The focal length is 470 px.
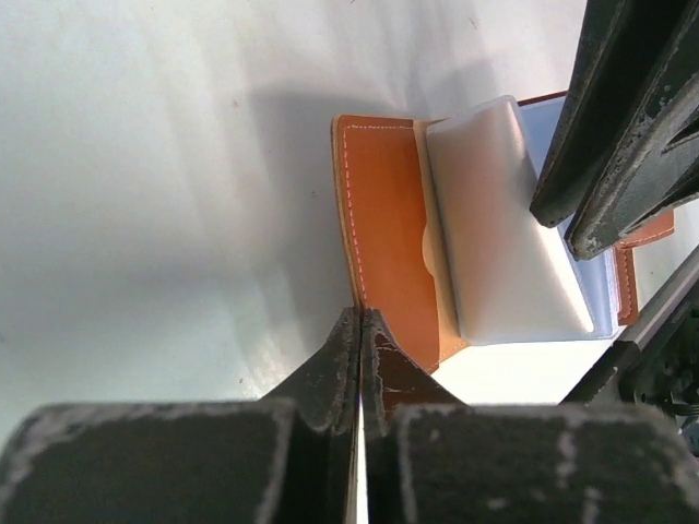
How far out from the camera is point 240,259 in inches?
6.23

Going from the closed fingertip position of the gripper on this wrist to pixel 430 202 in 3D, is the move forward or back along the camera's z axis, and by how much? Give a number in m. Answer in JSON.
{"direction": "forward", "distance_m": 0.042}

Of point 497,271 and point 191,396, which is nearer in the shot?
point 191,396

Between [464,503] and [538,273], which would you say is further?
[538,273]

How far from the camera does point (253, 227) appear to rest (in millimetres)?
161

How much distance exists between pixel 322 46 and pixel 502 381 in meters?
0.177

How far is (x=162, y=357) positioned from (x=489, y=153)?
13.0 centimetres

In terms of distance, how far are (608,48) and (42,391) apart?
174 mm

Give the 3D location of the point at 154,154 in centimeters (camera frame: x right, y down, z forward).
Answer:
(-5.9, -3.2, 14.3)

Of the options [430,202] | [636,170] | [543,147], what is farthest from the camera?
[430,202]

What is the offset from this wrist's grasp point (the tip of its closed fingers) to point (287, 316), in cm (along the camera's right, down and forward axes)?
(-2.6, 0.1, 1.8)

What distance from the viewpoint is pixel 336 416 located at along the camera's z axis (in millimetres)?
70

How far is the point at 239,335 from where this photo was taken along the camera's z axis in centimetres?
15.8

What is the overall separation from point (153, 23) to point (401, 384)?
131 mm

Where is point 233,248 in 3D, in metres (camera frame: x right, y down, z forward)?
(-0.038, -0.004, 0.157)

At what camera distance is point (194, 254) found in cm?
15.0

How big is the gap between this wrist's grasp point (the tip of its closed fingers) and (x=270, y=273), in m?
0.038

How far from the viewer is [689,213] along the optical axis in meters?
0.370

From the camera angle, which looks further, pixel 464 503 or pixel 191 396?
pixel 191 396

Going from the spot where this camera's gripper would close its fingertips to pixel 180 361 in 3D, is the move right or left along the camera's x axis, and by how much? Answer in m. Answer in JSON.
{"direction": "left", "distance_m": 0.056}

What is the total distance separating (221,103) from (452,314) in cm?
12.4

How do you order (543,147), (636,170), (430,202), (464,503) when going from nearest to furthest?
(464,503) → (636,170) → (543,147) → (430,202)

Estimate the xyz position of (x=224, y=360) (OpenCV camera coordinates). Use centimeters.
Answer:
(-4.1, 3.2, 15.5)

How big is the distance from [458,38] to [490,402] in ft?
0.578

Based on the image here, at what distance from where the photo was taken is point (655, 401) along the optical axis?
0.308 m

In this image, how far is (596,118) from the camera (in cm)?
12.8

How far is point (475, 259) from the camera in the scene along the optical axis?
18.4cm
